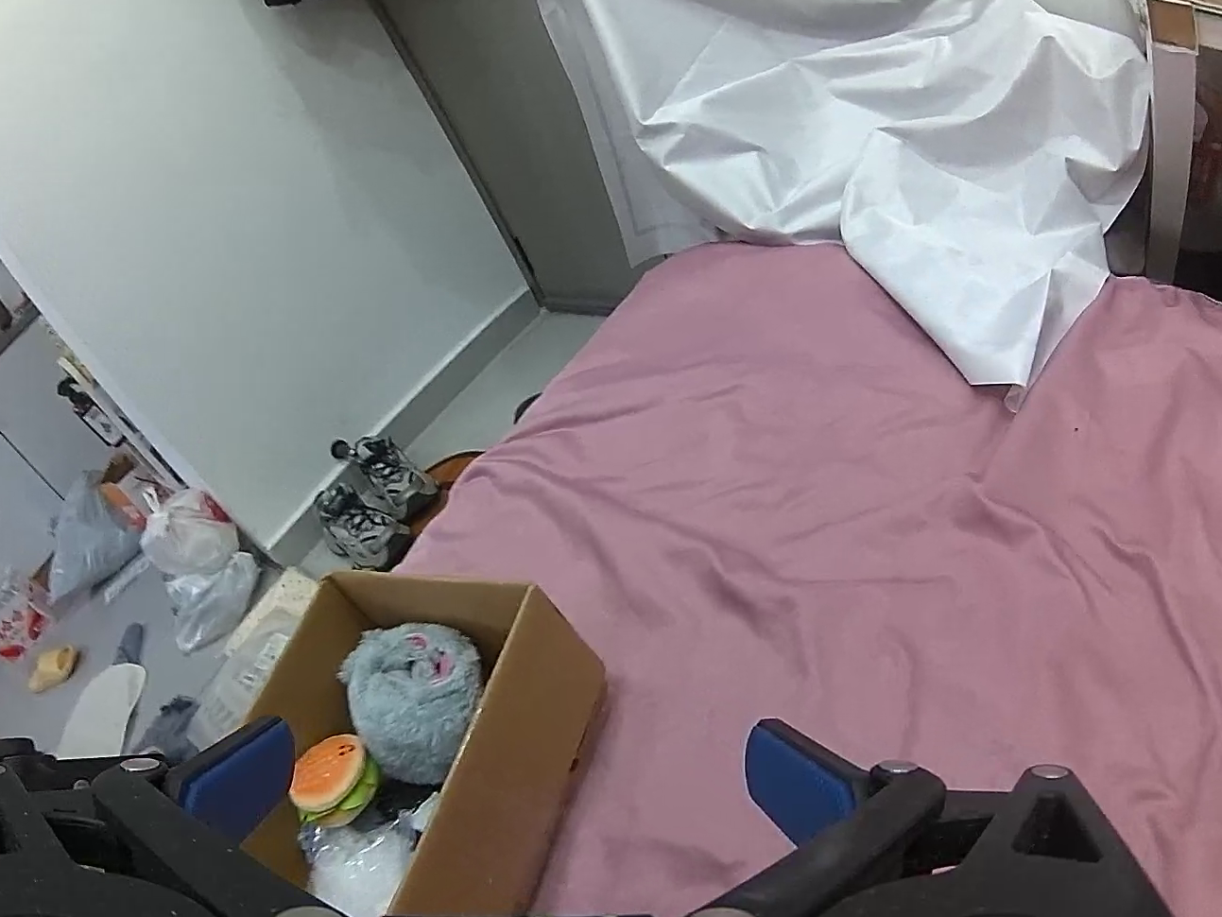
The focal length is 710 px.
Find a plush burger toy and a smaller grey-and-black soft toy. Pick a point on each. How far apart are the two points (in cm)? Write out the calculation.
Plush burger toy: pixel (337, 776), depth ~ 34.5 cm
Smaller grey-and-black soft toy: pixel (411, 678), depth ~ 37.6 cm
Difference across the image ~ 6.0 cm
Depth difference = 37.6 - 34.5 = 3.1 cm
Total distance = sqrt(difference across the image**2 + depth difference**2) = sqrt(6.0**2 + 3.1**2) = 6.8 cm
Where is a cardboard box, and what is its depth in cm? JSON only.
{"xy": [479, 861], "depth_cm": 27.9}
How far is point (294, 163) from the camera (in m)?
1.24
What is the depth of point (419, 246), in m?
1.48
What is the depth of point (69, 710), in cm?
154.1
